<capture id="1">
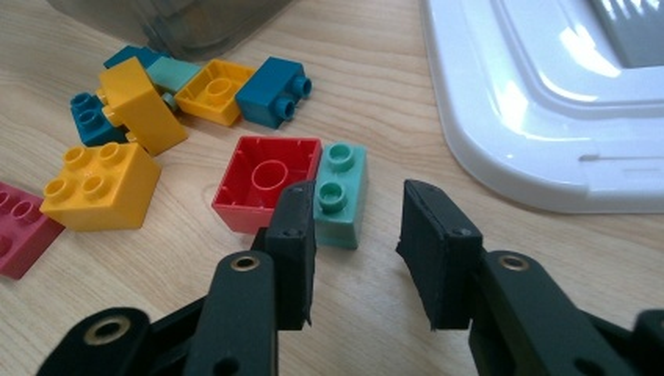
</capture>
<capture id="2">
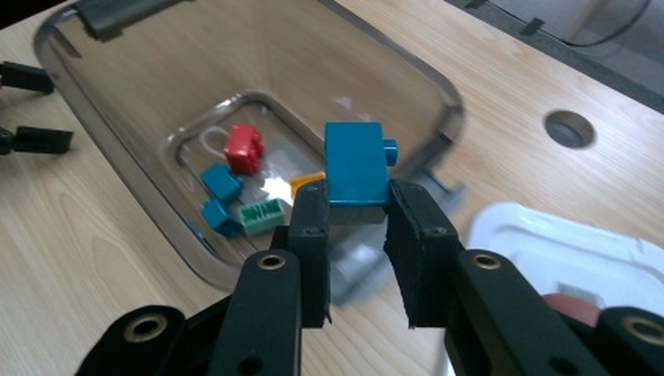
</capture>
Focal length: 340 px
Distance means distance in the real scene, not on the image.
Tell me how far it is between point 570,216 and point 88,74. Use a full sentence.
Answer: The distance from point 570,216 to point 88,74 is 15.5in.
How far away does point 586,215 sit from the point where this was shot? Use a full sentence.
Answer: Along the camera's viewing axis, point 586,215 is 11.5in out.
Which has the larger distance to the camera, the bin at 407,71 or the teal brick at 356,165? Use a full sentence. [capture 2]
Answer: Out of the bin at 407,71 and the teal brick at 356,165, the one further from the camera is the bin.
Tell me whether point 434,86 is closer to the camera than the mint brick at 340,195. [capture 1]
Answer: no
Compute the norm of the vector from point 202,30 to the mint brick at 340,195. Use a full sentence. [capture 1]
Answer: From point 202,30 to the mint brick at 340,195 it is 5.7in.
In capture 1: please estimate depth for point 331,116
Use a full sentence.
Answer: From the look of it, point 331,116 is 6.3in from the camera.
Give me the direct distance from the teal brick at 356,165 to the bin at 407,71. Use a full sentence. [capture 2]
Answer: The 3D distance between the teal brick at 356,165 and the bin at 407,71 comes to 4.6in.
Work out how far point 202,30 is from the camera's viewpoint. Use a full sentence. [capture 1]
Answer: The z-distance from the camera to point 202,30 is 7.3in.
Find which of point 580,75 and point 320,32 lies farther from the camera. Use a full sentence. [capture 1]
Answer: For point 580,75 versus point 320,32, the deeper object is point 320,32.
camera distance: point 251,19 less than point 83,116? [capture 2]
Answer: no
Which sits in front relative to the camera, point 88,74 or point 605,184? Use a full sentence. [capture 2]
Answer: For point 88,74 versus point 605,184, closer to the camera is point 88,74.
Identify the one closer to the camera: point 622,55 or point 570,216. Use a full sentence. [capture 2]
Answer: Of point 622,55 and point 570,216, the one in front from the camera's view is point 570,216.
